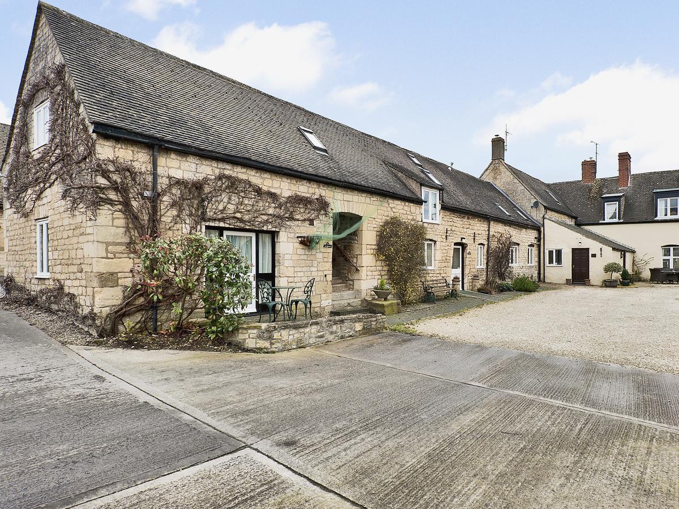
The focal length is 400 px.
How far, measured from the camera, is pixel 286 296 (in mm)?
9609

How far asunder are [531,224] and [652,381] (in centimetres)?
1980

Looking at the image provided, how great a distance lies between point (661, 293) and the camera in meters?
17.4

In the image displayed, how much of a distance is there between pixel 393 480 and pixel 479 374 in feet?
10.3

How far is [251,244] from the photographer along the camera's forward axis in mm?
9180

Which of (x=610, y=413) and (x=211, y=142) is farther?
(x=211, y=142)

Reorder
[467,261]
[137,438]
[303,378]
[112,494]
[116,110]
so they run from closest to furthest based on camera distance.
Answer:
[112,494], [137,438], [303,378], [116,110], [467,261]

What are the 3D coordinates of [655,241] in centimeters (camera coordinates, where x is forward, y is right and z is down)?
(2511, 1990, -84)

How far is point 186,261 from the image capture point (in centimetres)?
698

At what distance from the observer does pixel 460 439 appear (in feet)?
11.3

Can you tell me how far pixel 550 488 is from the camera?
8.83 ft

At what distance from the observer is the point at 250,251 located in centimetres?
916

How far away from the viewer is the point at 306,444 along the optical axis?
10.7 feet

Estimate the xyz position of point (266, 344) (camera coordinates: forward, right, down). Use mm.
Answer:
(6453, -1186, 1461)

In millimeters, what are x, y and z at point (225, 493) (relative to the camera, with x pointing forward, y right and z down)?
(2570, -735, 1541)

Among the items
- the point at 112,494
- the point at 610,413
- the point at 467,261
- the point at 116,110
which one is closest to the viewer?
the point at 112,494

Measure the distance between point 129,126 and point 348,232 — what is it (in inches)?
228

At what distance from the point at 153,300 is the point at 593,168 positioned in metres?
32.2

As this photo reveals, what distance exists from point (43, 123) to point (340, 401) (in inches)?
359

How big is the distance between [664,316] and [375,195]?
865 centimetres

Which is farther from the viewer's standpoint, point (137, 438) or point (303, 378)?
point (303, 378)

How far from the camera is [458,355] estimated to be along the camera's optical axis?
6.55 m

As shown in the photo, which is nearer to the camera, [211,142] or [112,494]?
[112,494]
